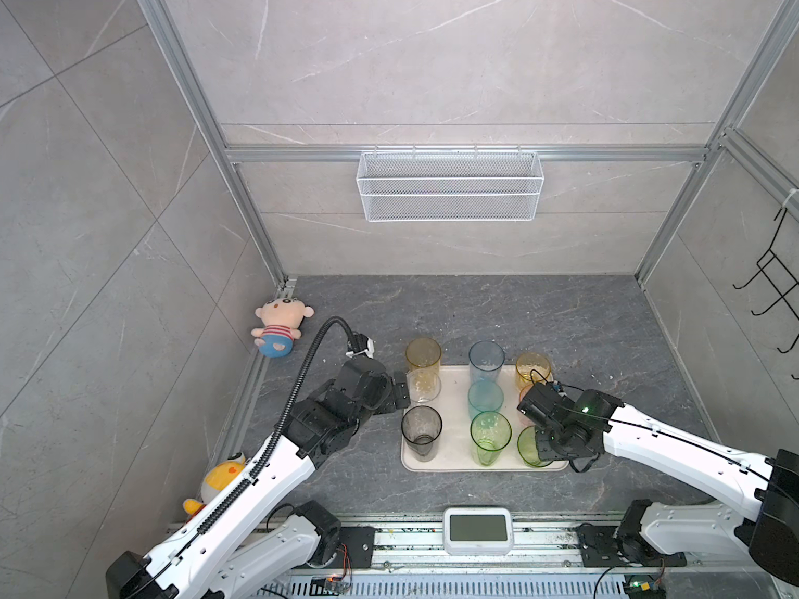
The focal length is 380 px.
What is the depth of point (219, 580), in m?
0.478
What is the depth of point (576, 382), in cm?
99.5
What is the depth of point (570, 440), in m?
0.573
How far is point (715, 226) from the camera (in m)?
0.963
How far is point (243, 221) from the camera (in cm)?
106.3
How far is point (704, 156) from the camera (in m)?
0.945
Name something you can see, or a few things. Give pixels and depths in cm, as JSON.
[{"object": "teal glass", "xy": [482, 396], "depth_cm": 96.3}, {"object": "dark grey smoked glass", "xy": [427, 421], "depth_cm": 76.7}, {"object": "tall green glass", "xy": [486, 434], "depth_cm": 76.2}, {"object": "pink bear plush toy", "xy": [282, 318], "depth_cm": 103.8}, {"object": "white digital timer display", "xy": [469, 531], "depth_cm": 73.2}, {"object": "white wire mesh basket", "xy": [506, 189], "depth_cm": 90.5}]
